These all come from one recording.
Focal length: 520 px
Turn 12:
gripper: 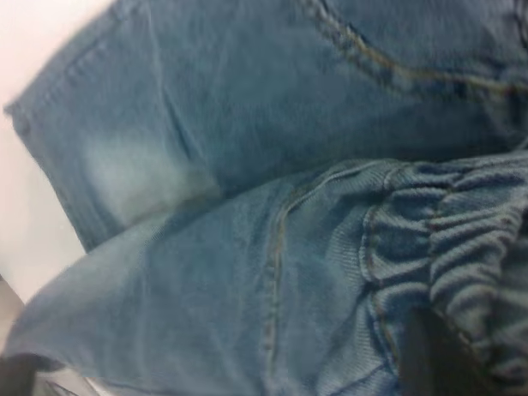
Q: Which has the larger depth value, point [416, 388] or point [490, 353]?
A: point [490, 353]
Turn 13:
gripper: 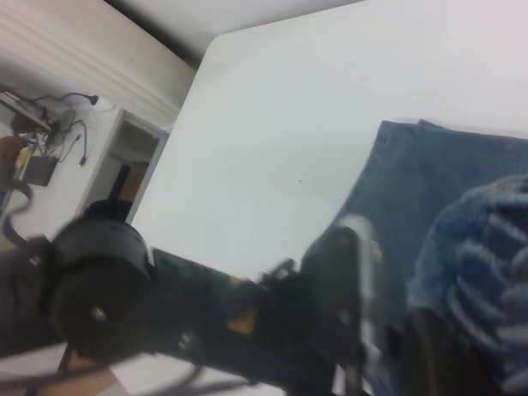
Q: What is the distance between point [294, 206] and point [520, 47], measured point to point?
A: 27.3 cm
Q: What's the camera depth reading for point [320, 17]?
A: 72.3 cm
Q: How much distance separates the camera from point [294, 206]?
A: 60.1 cm
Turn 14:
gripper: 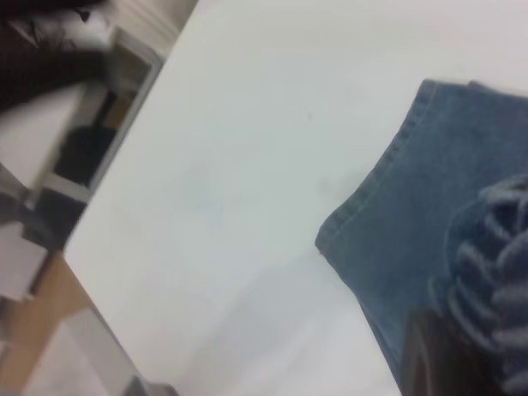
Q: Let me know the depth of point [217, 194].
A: 63.8 cm
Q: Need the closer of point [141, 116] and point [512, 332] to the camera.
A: point [512, 332]
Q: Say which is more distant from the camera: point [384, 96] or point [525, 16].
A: point [384, 96]
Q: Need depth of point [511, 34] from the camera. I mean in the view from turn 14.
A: 43.7 cm
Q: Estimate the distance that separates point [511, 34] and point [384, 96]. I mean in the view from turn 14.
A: 11.9 cm
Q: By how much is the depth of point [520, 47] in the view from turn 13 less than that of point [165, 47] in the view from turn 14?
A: 64.3 cm
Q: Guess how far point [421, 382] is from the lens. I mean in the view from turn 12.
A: 9.0 cm
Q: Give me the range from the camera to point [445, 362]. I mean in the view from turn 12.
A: 9.5 cm
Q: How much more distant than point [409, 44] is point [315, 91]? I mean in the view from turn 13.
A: 10.0 cm
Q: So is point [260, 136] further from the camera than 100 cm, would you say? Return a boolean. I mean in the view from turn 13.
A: false
